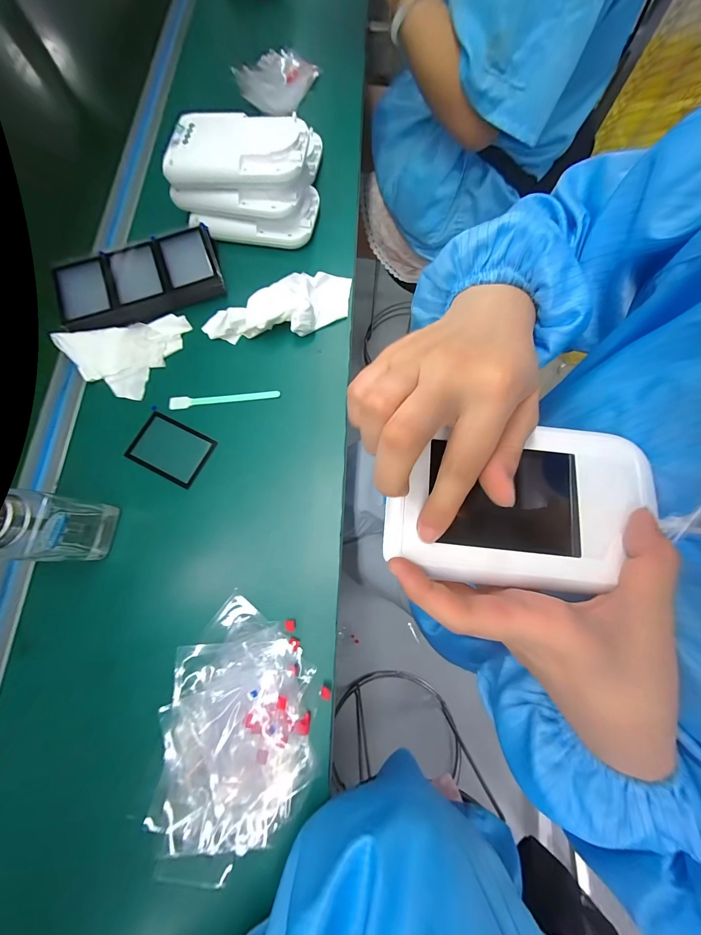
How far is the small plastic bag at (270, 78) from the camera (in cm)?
48.3
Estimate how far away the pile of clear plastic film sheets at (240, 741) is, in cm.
26.7
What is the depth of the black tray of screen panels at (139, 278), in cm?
38.1
